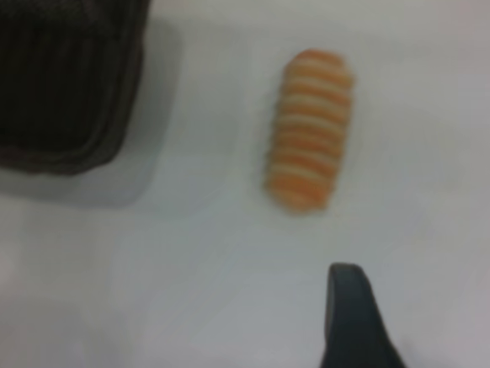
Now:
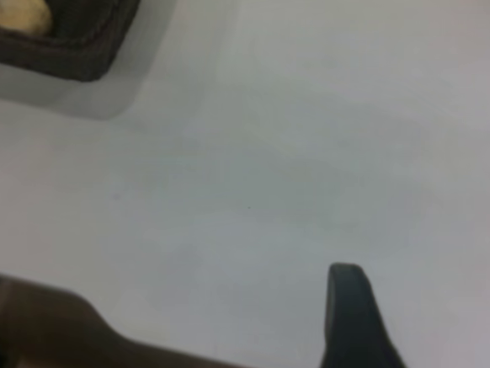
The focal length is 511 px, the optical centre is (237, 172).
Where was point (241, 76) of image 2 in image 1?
[261, 137]
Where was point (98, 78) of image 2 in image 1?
[109, 161]
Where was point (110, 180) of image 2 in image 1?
[135, 278]
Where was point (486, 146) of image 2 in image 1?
out of view
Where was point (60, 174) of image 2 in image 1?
[82, 277]
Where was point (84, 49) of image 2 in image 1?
[85, 159]
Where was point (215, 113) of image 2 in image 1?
[238, 185]
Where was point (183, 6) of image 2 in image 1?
[190, 62]
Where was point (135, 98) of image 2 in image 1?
[150, 179]
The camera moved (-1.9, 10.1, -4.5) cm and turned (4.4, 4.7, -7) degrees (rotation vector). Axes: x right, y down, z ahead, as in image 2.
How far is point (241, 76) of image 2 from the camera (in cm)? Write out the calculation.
Match in image 1: (261, 137)
Lens distortion: small
With the camera's turn undone = (261, 137) rotated by (-4.4, -4.7, 7) degrees = (221, 177)
Disparity in y = 177 - 76 = 101 px
Pixels from centre = 177 - 172 = 5 px
Depth = (focal length * move down - pixels from centre * move ahead) / disparity = (511 * 10.1 - 5 * (-4.5)) / 101 = (5161.1 - (-22.5)) / 101 = 5183.6 / 101 = 51.3 cm
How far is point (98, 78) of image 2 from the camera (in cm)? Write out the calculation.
Match in image 1: (109, 161)
Lens distortion: small
With the camera's turn undone = (109, 161) rotated by (-4.4, -4.7, 7) degrees = (63, 182)
Disparity in y = 182 - 78 = 104 px
Pixels from centre = 182 - 172 = 10 px
Depth = (focal length * move down - pixels from centre * move ahead) / disparity = (511 * 10.1 - 10 * (-4.5)) / 104 = (5161.1 - (-45)) / 104 = 5206.1 / 104 = 50.1 cm
